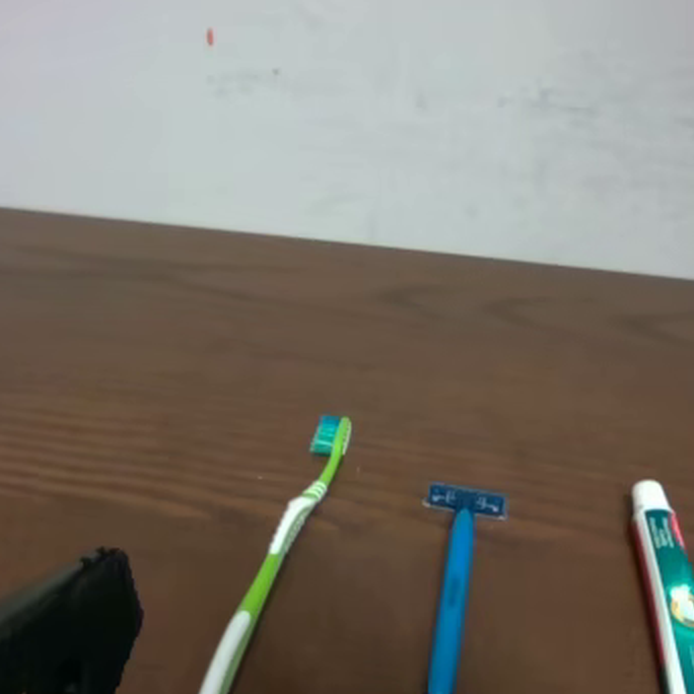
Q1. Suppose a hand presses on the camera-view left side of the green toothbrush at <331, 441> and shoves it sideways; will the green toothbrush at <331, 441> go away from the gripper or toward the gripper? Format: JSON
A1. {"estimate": "toward the gripper"}

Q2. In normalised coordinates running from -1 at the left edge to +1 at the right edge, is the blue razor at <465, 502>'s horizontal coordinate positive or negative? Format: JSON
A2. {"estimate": "positive"}

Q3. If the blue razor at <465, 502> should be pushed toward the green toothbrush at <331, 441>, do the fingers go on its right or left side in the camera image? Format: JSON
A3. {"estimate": "right"}

